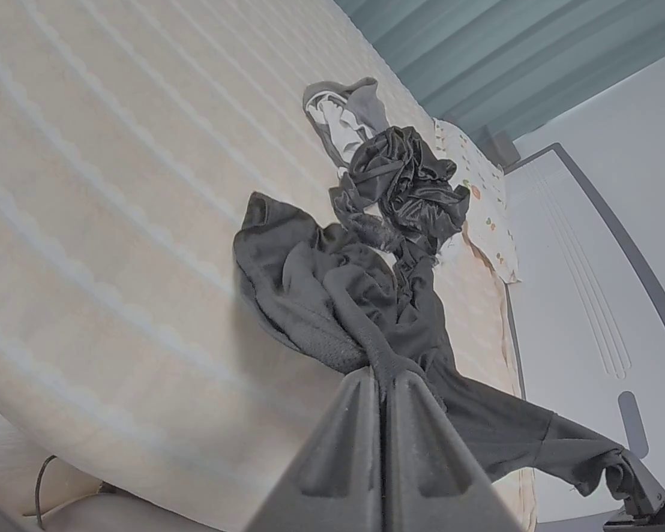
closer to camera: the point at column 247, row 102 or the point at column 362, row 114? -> The point at column 247, row 102
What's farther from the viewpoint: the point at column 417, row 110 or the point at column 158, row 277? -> The point at column 417, row 110
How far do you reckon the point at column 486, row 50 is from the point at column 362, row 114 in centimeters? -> About 128 cm
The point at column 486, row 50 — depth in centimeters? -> About 121 cm
